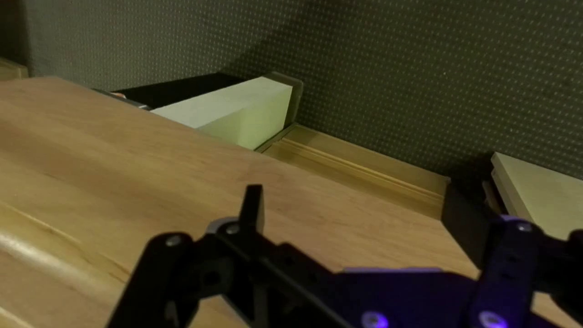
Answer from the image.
Can you tell if the surface at 293,145 is more than 0.6m away from the camera? Yes
what depth is the surface at 314,153 at
(in m) No need to be exact. 1.2m
At what distance from the camera does the surface at 442,166 appear in m? No need to be exact. 1.3m
Estimate the distance that separates the surface at 314,153 and the surface at 506,131. (in m) No need to be exact. 0.7m
Quick sanity check: the surface at 28,58 more than 1m out from the camera? Yes
Which object lies further away from the lens, the surface at 506,131 or the surface at 313,109? The surface at 313,109
Estimate depth: the surface at 349,29. (in m) No need to be exact. 1.3m
